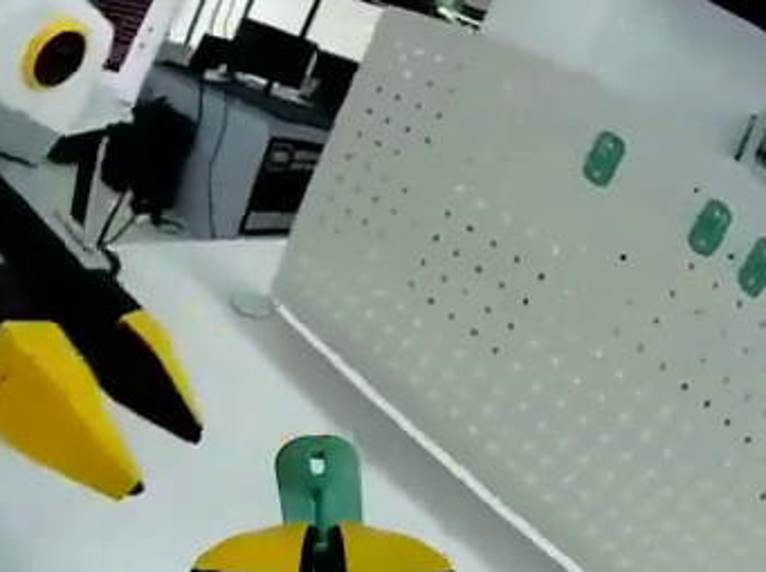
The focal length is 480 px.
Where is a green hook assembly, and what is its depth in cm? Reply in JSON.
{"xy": [315, 483], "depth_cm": 13.5}
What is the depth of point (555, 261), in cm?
35.4
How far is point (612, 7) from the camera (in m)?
1.906
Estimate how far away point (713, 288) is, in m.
0.268
